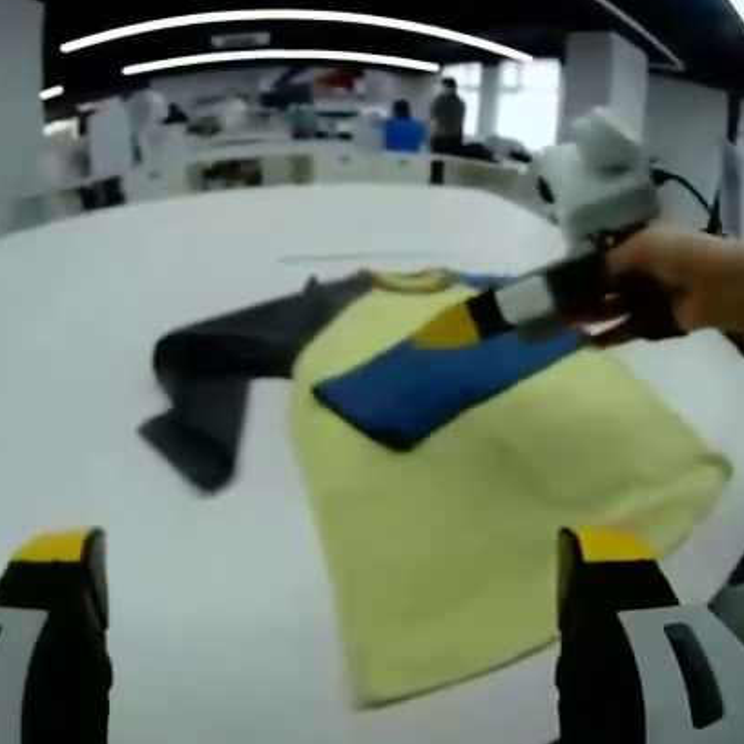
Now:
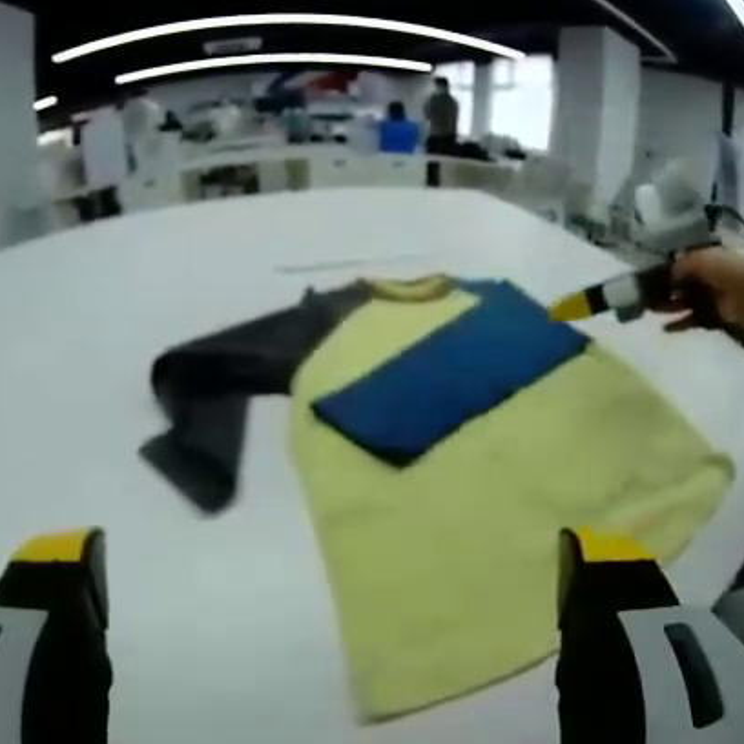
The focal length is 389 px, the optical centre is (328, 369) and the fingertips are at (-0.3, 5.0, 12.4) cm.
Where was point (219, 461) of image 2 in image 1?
[219, 441]
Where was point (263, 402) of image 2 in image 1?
[264, 384]
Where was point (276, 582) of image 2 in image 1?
[273, 562]
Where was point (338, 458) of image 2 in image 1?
[338, 442]
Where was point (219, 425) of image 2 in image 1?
[220, 406]
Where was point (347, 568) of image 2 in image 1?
[345, 551]
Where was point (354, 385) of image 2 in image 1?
[355, 371]
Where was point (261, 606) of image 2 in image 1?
[258, 586]
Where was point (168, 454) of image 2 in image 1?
[168, 434]
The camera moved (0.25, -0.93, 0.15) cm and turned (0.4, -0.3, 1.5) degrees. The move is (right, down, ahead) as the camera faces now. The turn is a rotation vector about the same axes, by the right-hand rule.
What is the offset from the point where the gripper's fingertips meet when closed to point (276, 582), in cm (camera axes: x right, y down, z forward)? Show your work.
In image 1: (273, 562)
Lens distortion: too large to triangulate
Depth by eye ≈ 18.7 cm
Right of the camera ≈ -2.8 cm
Down from the camera ≈ 11.6 cm
From the fingertips = (right, down, depth) - fingertips = (-2.8, 11.6, 18.7) - (-0.3, 5.0, 12.4) = (-2.5, 6.6, 6.3) cm
Would closing now pinch that exact spot? no
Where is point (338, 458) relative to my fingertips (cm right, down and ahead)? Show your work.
In image 1: (338, 442)
Lens distortion: too large to triangulate
Depth by eye ≈ 26.2 cm
Right of the camera = (x - centre x) · depth / focal length = (338 - 328) · 26.2 / 389 = 0.7 cm
Down from the camera = (y - centre y) · depth / focal length = (458 - 369) · 26.2 / 389 = 6.0 cm
From the fingertips = (right, down, depth) - fingertips = (0.7, 6.0, 26.2) - (-0.3, 5.0, 12.4) = (1.0, 1.0, 13.8) cm
Would closing now pinch that exact spot? no
